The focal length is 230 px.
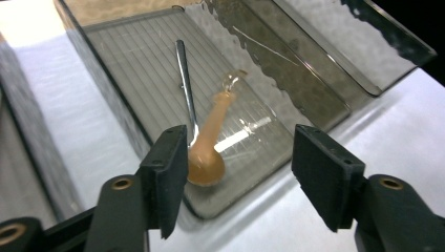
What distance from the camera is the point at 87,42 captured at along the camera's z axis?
15.7 cm

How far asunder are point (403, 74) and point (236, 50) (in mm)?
207

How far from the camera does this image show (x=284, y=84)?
0.23 m

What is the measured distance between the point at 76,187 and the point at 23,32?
18.6 centimetres

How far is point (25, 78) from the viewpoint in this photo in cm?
21.4

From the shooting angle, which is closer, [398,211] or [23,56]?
[398,211]

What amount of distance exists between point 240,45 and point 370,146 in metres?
0.20

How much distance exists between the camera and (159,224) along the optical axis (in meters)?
0.07

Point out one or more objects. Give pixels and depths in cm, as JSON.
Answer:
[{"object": "bin floor", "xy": [142, 67], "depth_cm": 25.2}, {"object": "metal spoon", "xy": [183, 79], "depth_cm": 25.6}, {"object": "wooden spoon", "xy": [209, 150], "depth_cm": 20.2}]

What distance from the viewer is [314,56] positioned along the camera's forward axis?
0.23 m

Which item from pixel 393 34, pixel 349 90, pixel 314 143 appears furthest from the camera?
pixel 393 34

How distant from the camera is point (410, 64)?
11.32 inches

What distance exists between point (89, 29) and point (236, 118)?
0.20m

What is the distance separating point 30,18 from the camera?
25.0 centimetres

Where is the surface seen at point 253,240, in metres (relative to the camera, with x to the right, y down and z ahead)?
(0.026, 0.096, 0.191)

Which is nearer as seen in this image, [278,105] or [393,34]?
[278,105]

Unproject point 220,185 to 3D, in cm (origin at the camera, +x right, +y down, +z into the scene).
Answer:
(-0.1, 5.3, 20.7)

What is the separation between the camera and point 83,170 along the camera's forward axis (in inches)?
7.35
